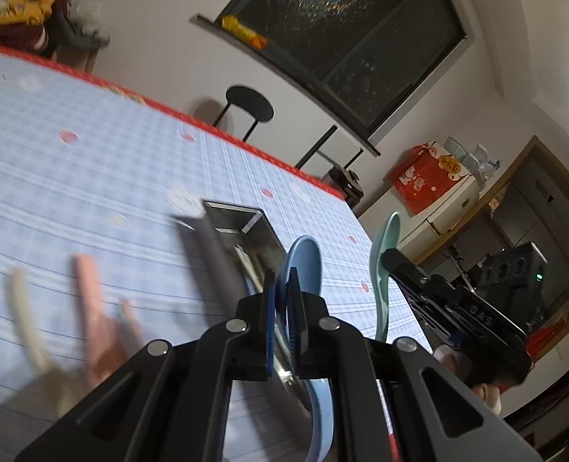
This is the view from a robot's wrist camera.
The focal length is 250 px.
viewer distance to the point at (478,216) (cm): 183.9
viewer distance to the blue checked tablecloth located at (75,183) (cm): 19.0
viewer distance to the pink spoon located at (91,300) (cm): 14.0
